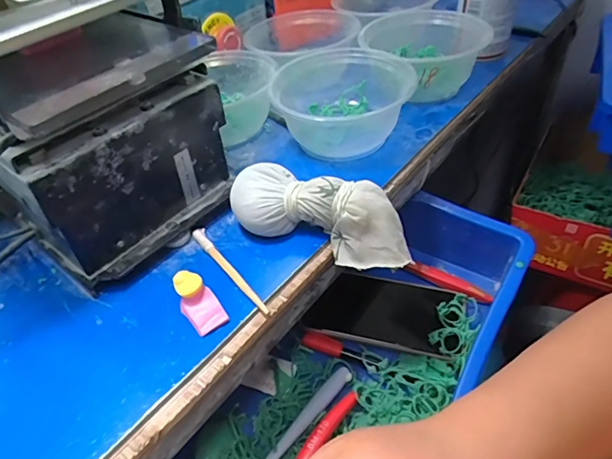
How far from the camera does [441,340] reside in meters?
0.44

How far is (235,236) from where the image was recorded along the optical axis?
37.5 cm

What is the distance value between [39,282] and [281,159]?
0.24 meters

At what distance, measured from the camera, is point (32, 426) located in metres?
0.27

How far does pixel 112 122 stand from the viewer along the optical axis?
31.3 centimetres

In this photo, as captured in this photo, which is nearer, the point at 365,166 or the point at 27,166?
the point at 27,166

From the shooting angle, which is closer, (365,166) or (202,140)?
(202,140)

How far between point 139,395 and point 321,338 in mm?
210

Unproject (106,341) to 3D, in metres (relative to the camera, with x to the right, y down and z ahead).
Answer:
(-0.138, 0.078, 0.309)

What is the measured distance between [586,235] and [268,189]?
0.48 m

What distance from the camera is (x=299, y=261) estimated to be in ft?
1.16

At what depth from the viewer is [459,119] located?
1.632ft

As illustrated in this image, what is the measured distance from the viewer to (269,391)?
0.42 metres

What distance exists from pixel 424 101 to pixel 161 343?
1.217ft

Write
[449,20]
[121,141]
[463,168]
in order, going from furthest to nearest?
[463,168]
[449,20]
[121,141]

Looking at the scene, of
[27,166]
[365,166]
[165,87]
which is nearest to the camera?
[27,166]

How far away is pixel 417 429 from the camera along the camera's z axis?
211 millimetres

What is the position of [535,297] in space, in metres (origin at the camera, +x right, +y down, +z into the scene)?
(0.346, 0.103, 0.710)

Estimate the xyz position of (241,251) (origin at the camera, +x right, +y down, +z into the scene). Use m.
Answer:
(-0.052, 0.018, 0.363)

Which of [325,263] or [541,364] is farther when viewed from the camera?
[325,263]

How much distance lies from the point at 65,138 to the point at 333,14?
39.6cm

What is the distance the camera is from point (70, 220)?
0.30 m
